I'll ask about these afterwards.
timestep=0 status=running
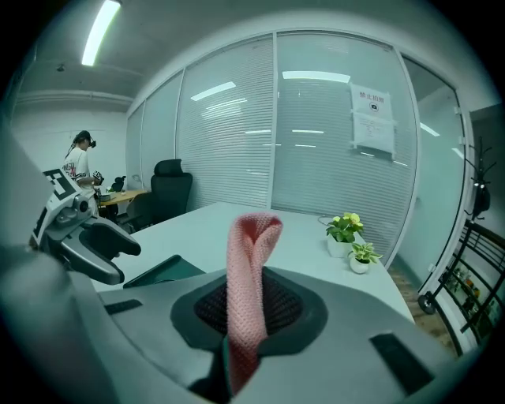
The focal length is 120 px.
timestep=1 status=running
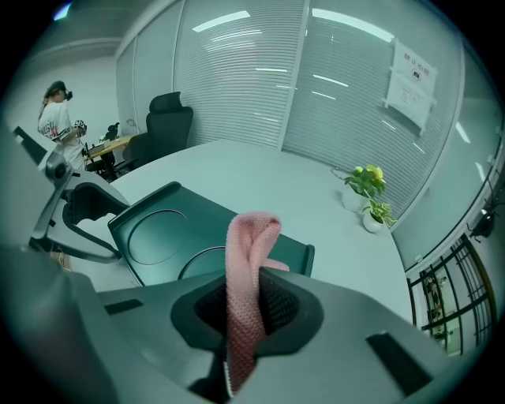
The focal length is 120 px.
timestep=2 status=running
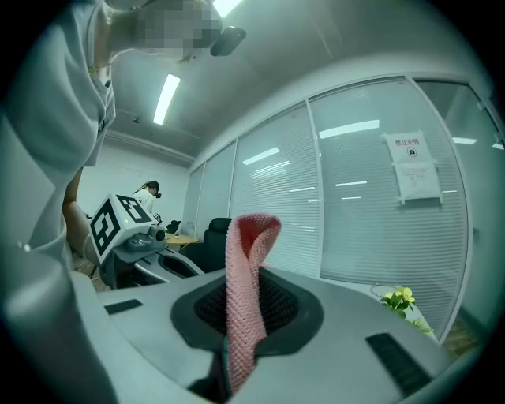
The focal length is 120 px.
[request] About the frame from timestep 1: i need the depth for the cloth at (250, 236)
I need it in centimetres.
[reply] It's roughly 10.0 centimetres from the lens.
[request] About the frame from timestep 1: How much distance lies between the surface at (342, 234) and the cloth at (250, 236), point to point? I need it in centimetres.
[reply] ~26.0 centimetres
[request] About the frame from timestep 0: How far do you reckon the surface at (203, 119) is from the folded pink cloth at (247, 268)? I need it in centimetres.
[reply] ~122.6 centimetres
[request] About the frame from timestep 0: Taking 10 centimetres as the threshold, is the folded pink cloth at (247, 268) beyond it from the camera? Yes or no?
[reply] No.
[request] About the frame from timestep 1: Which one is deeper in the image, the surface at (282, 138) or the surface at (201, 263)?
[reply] Probably the surface at (282, 138).
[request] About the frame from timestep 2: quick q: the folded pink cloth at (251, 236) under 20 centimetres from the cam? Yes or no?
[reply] Yes.
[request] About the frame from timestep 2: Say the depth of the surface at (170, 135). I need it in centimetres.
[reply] It's roughly 243.0 centimetres from the lens.
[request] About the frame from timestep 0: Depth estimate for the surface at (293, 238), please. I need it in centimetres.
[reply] Somewhere near 46.1 centimetres.
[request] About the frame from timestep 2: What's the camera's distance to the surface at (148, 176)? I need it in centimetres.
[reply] I'd estimate 231.3 centimetres.
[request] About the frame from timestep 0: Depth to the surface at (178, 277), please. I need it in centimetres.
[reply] Depth: 18.2 centimetres.
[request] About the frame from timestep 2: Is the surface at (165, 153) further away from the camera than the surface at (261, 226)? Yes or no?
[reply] Yes.
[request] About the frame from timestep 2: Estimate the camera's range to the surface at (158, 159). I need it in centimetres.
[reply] It's about 245.9 centimetres away.
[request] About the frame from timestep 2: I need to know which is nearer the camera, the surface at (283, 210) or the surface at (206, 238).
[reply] The surface at (283, 210), it seems.
